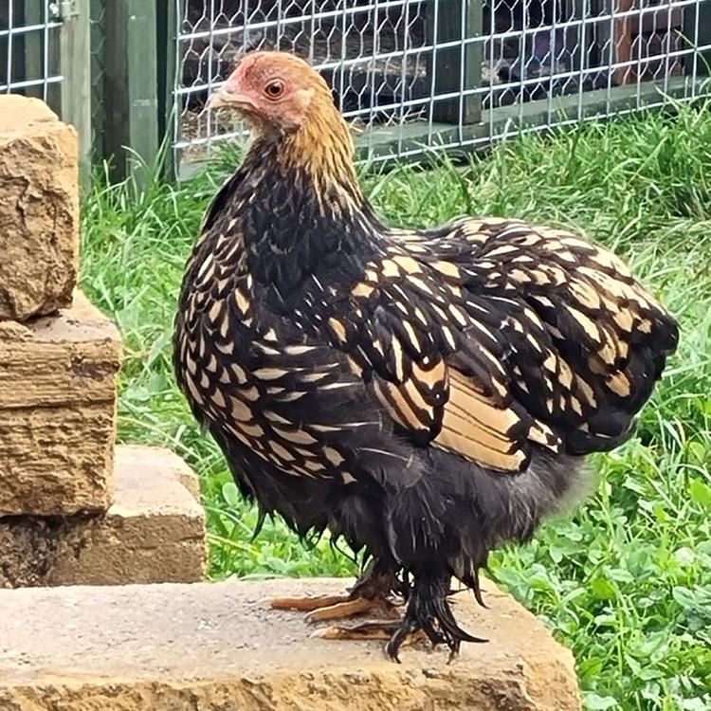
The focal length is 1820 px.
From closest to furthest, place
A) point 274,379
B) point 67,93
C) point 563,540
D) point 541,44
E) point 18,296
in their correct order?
1. point 274,379
2. point 18,296
3. point 563,540
4. point 67,93
5. point 541,44

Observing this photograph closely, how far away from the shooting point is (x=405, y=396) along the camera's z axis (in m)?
2.59

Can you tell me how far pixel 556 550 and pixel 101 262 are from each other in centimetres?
183

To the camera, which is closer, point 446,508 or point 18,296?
point 446,508

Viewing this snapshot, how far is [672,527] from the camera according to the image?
159 inches

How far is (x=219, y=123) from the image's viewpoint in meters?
6.36

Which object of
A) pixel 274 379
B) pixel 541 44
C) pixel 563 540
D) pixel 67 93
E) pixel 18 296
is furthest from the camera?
pixel 541 44

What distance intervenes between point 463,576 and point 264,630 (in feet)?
1.17

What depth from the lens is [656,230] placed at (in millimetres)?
6090

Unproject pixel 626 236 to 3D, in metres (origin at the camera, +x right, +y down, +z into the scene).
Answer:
(0.88, -0.39, 5.96)

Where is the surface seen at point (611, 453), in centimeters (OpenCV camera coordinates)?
(61, 24, 437)

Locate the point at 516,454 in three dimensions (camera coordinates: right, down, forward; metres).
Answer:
(0.23, 0.14, 2.65)

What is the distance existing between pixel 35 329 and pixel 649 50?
472cm

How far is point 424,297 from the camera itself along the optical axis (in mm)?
2648

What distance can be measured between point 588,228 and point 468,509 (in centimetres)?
343

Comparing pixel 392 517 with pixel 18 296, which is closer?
pixel 392 517

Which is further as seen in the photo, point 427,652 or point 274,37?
point 274,37

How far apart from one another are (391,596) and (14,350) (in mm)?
901

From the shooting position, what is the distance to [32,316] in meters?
3.40

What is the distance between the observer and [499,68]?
713cm

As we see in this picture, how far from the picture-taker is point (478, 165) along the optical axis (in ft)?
21.6

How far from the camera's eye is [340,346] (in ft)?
8.45

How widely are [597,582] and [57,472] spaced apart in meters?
1.13
